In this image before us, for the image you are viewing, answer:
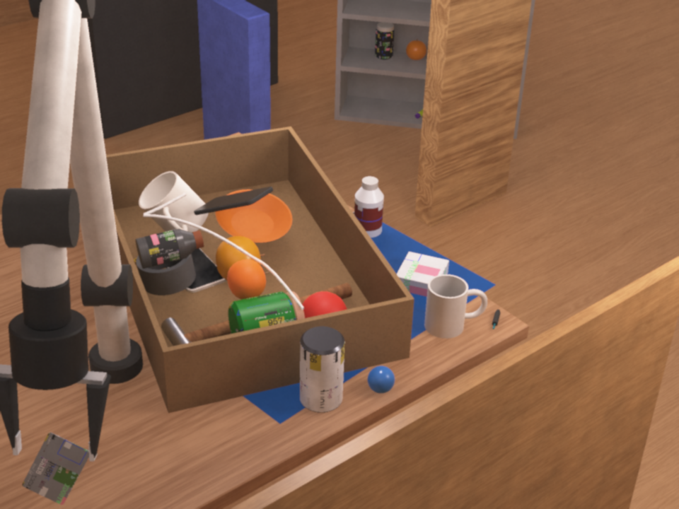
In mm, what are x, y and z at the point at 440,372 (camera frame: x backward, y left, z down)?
(-1771, -163, 190)

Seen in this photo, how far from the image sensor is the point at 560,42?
4.38 meters

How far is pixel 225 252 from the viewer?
190.1 cm

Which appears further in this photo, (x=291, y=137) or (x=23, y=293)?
(x=291, y=137)

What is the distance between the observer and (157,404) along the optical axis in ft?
5.56

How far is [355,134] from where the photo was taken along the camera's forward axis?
370.0cm

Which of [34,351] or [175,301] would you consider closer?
[34,351]

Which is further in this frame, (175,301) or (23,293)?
(175,301)

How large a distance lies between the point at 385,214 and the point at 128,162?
1318 mm

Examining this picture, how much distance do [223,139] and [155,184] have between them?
178 millimetres

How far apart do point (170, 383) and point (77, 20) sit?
0.58m

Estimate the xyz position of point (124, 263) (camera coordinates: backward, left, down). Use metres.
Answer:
(-1.852, 0.361, 0.015)

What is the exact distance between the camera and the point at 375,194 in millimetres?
2046

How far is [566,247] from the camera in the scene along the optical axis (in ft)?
10.43

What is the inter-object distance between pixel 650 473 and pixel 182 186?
48.55 inches

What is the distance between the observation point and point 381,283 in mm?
1835

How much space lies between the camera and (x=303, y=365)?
1.65 metres
